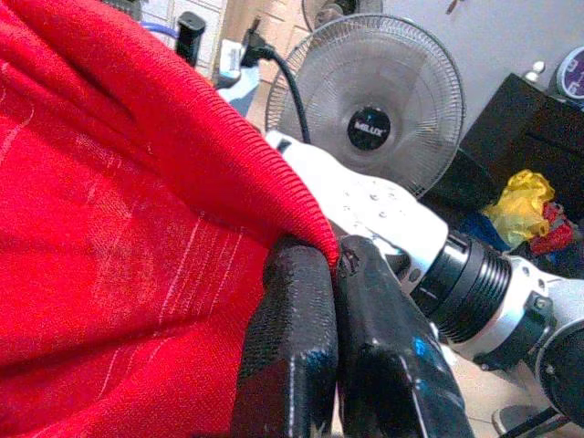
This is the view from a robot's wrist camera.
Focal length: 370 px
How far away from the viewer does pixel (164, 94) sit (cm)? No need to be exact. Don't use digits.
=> nine centimetres
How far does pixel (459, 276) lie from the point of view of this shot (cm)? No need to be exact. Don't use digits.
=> nineteen centimetres
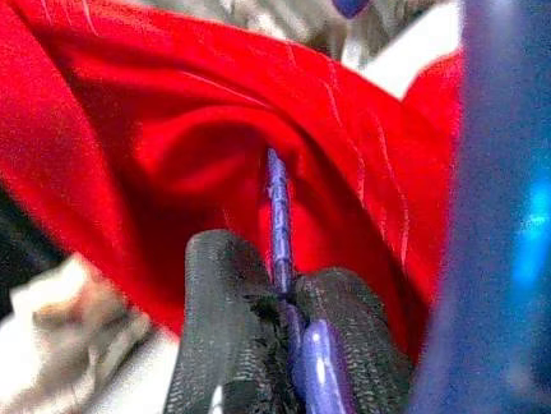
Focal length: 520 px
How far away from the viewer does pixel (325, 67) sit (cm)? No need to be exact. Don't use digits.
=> sixteen centimetres
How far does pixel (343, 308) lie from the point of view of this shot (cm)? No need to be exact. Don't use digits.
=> seven centimetres
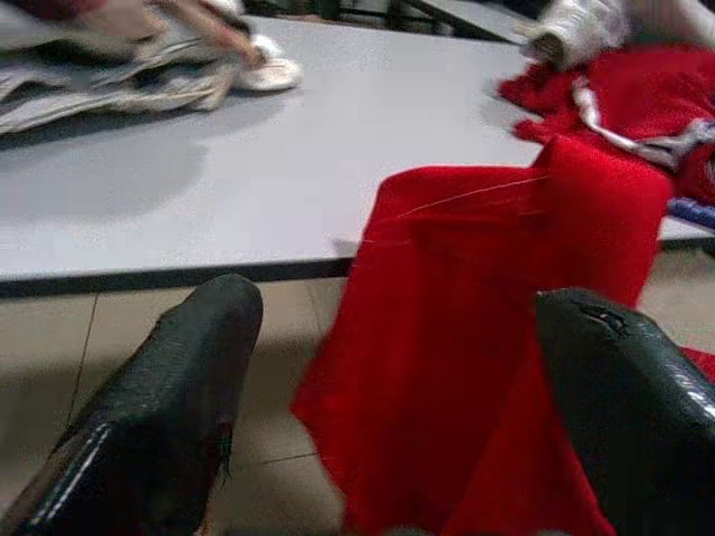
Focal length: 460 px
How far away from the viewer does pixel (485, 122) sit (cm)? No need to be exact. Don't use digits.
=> fifty-one centimetres
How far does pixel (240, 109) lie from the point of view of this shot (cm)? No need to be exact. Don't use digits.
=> forty-four centimetres
